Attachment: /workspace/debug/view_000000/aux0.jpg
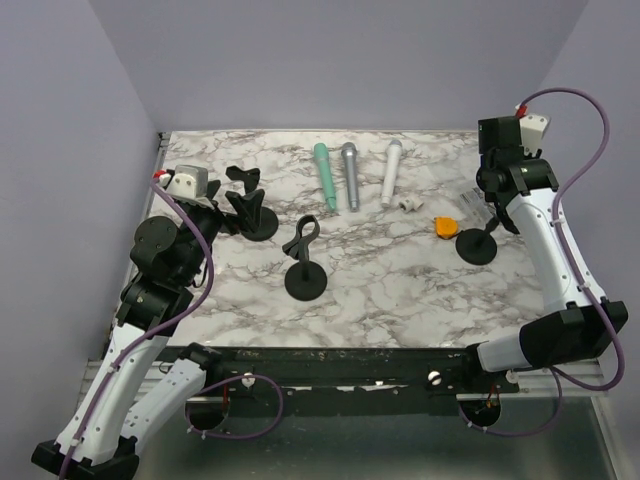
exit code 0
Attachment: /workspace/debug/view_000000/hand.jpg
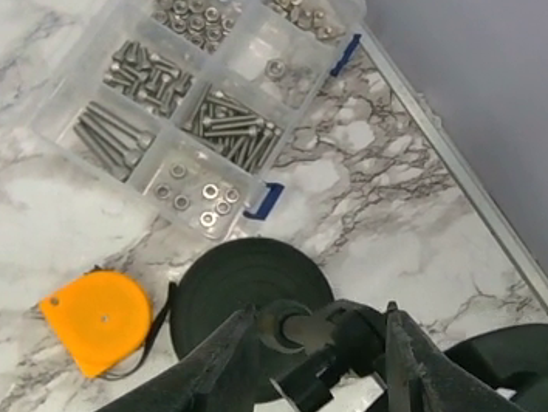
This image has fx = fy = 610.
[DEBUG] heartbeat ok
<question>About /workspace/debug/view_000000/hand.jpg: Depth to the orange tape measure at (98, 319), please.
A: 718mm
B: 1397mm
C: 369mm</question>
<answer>C</answer>
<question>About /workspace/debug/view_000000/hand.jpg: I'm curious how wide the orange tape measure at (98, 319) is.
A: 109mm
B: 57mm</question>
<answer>B</answer>
